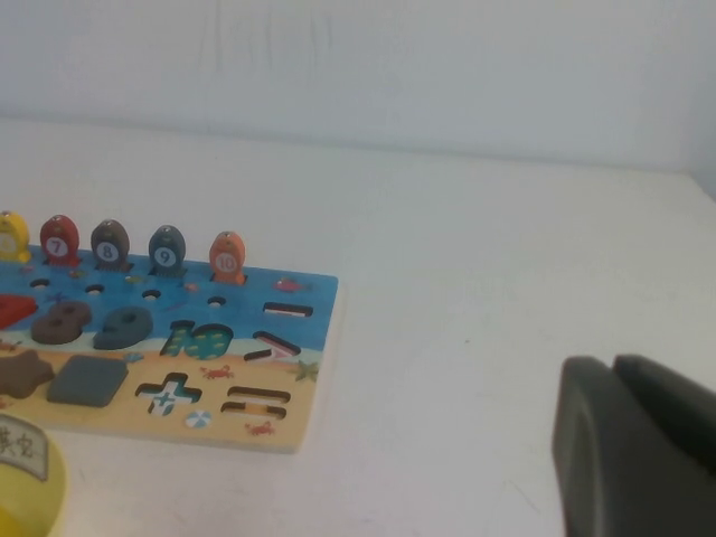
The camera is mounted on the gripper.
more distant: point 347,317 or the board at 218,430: point 347,317
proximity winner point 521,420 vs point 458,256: point 521,420
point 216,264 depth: 47.3 cm
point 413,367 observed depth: 41.4 cm
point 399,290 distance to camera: 49.2 cm
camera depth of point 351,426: 36.7 cm
